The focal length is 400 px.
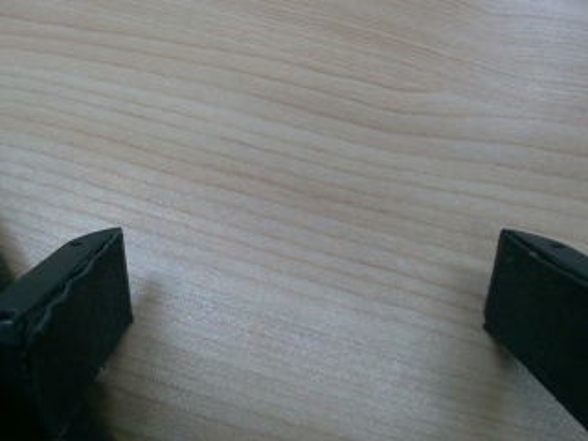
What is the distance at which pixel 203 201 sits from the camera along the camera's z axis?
0.111m

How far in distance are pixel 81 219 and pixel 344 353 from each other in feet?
0.257

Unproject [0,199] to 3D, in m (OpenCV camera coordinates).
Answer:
(-0.084, -0.006, 0.109)

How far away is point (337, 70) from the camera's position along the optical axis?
137 millimetres

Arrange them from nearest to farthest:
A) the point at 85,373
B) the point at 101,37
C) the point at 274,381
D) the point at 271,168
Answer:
1. the point at 85,373
2. the point at 274,381
3. the point at 271,168
4. the point at 101,37

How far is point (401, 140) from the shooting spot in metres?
0.124

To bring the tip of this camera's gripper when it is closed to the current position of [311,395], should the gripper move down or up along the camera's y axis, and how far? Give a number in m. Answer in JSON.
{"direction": "down", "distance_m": 0.033}

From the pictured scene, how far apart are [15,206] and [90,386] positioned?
5.7cm

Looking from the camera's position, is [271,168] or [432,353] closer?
[432,353]

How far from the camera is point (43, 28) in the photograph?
143 mm

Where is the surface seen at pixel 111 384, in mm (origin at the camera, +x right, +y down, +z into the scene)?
(-42, 37, 88)

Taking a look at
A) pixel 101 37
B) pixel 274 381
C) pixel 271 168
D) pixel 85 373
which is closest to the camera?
pixel 85 373

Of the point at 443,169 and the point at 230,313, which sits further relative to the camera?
the point at 443,169

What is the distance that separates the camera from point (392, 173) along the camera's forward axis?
0.388ft

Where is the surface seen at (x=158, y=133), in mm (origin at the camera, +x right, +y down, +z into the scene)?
(-42, -27, 122)

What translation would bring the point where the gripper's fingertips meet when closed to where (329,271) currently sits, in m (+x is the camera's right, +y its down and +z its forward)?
(0.007, 0.007, -0.009)

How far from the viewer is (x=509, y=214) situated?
0.113 m

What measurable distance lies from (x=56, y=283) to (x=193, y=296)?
0.041 metres

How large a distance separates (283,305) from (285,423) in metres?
0.026

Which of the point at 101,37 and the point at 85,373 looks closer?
the point at 85,373

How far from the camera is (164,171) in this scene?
11.5 cm

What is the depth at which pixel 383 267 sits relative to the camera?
0.104 m

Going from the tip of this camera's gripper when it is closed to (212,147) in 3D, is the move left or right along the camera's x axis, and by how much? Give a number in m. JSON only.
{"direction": "left", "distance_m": 0.027}

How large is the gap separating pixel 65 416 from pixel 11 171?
84 mm

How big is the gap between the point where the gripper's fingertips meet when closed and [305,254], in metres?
0.008

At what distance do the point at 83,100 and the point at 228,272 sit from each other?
0.259 ft

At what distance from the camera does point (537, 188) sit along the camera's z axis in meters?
0.118
